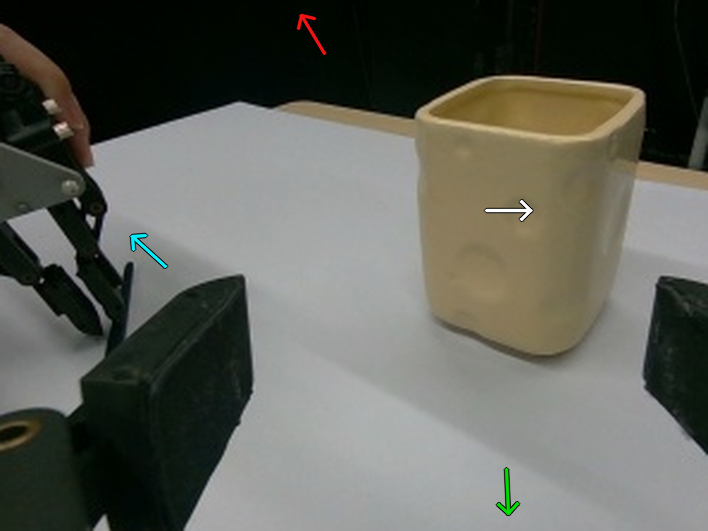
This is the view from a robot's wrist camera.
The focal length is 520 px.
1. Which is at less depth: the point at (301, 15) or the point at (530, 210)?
The point at (530, 210).
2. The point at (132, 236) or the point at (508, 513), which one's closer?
The point at (508, 513).
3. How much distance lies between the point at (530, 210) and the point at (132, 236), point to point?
About 30.9cm.
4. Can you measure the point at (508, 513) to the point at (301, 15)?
About 156.5cm.
